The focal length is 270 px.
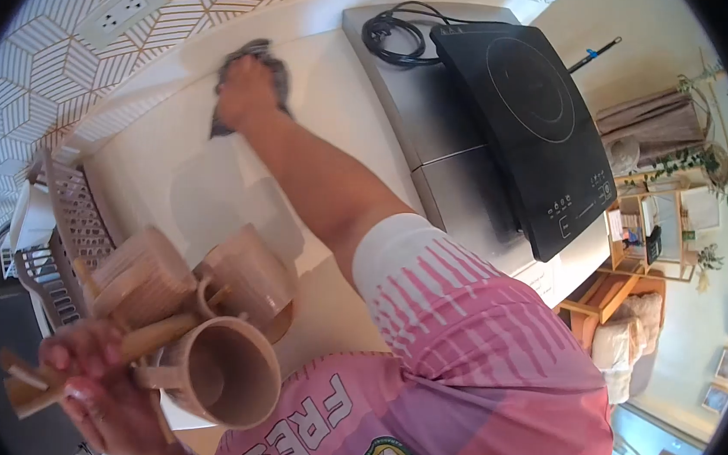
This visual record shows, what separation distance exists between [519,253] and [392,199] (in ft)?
0.83

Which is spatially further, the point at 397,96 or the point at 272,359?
the point at 397,96

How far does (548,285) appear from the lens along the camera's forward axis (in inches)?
14.40

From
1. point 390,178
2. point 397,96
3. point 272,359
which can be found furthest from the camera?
point 390,178

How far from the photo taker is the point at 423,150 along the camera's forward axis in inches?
13.75

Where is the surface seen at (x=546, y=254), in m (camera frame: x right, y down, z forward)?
(0.249, 0.034, 0.298)

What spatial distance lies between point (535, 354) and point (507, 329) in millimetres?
24

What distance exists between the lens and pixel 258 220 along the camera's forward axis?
35.2 centimetres

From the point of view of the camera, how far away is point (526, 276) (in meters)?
0.36

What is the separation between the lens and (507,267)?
37.4 cm

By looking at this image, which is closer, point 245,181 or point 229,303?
point 229,303

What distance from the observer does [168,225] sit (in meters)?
0.33

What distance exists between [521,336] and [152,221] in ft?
1.58

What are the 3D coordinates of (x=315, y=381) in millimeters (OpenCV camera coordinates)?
(-46, 147, 221)

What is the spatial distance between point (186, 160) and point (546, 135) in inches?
21.11

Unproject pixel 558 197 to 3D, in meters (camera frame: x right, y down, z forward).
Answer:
(0.275, -0.045, 0.300)

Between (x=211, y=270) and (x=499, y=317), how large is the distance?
0.782 feet

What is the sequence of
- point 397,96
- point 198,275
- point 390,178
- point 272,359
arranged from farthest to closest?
point 390,178, point 397,96, point 198,275, point 272,359

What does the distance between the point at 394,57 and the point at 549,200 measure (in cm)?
30.2

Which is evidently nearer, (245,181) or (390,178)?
(245,181)

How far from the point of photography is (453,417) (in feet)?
0.37

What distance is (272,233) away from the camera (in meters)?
0.36

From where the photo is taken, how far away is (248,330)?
0.19 m
